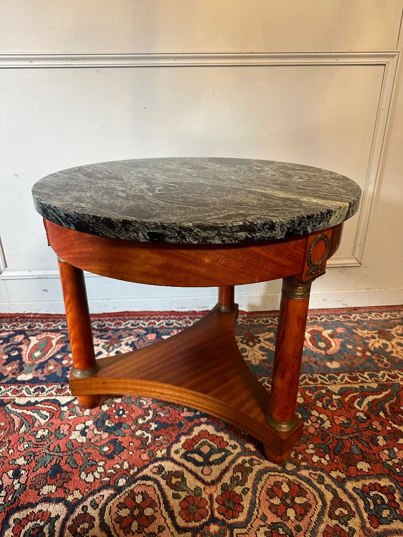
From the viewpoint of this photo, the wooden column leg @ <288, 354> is 87.2 centimetres away.
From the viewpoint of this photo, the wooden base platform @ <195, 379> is 105.4 centimetres away.
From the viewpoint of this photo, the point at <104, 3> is 120.7 centimetres away.
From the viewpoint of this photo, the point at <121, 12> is 121.6 centimetres away.
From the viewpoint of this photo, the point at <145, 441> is 100.4 centimetres away.
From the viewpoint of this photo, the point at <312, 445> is 99.1 centimetres away.
